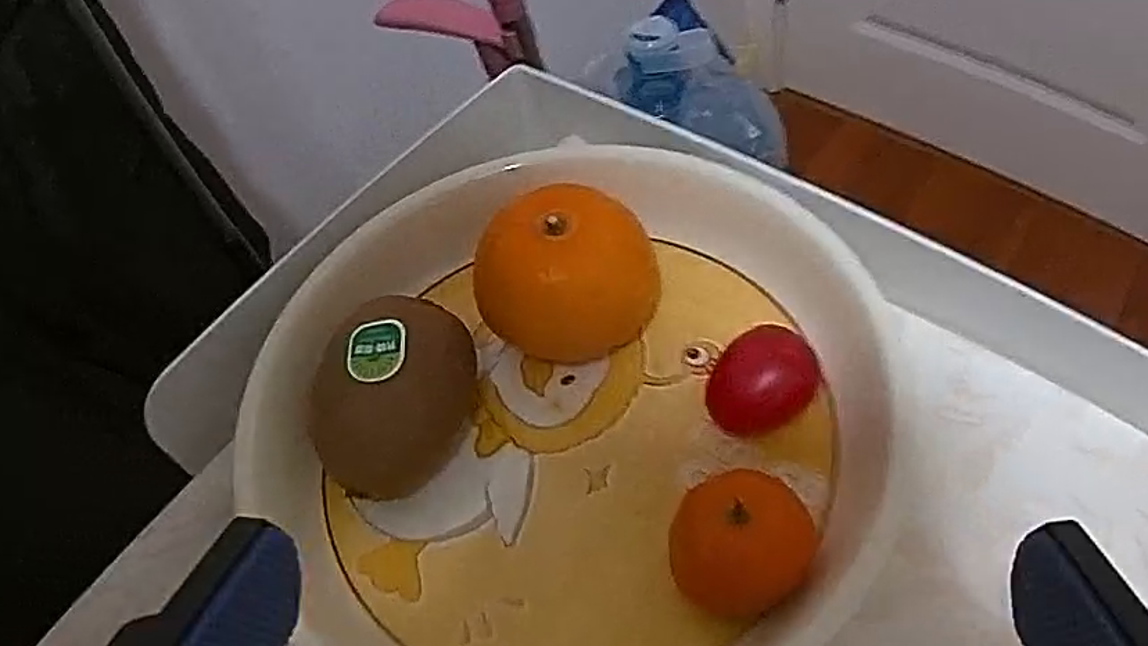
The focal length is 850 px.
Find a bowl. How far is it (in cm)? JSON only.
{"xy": [711, 215], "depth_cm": 28.4}
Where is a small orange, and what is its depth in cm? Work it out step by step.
Pixel: (564, 272)
Edges: (475, 299), (653, 249)
Size in the image = √((653 − 475)² + (299 − 249)²) = 185 px
Real size ≈ 5.6 cm
Depth = focal length × real size / size in the image = 850 × 5.6 / 185 = 25.7 cm
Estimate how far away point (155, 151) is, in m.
0.481
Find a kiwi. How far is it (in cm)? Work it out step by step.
Pixel: (395, 379)
Edges: (317, 366), (464, 429)
Size in the image = √((464 − 317)² + (429 − 366)²) = 160 px
Real size ≈ 4.8 cm
Depth = focal length × real size / size in the image = 850 × 4.8 / 160 = 25.5 cm
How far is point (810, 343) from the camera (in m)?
0.262
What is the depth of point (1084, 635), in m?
0.083
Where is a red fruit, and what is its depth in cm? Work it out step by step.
Pixel: (766, 379)
Edges: (712, 419), (806, 344)
Size in the image = √((806 − 712)² + (419 − 344)²) = 120 px
Real size ≈ 3.4 cm
Depth = focal length × real size / size in the image = 850 × 3.4 / 120 = 24.1 cm
